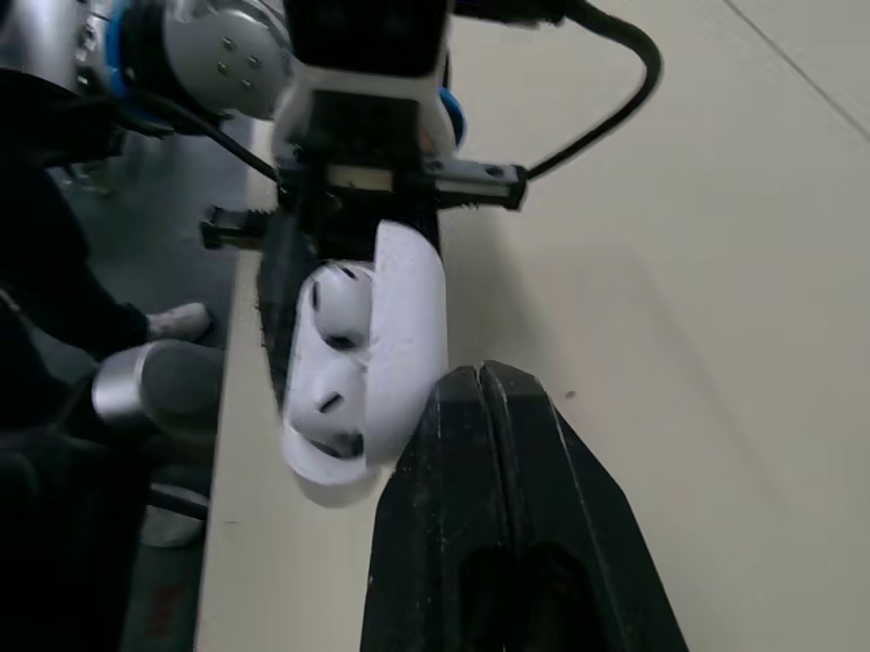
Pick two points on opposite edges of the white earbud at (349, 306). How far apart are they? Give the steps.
Physical size ≈ 1.0 cm
Endpoints: (313, 306), (370, 306)
Apparent size = 370 - 313 = 57 px
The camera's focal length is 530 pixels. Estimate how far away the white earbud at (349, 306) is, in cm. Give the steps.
Depth = focal length * physical size / apparent size = 530 * 1.0 / 57 = 9.3 cm
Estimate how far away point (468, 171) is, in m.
0.160
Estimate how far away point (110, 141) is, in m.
0.299
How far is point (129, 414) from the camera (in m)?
0.384
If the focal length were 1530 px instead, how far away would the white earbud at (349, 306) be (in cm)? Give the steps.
Depth = focal length * physical size / apparent size = 1530 * 1.0 / 57 = 26.8 cm
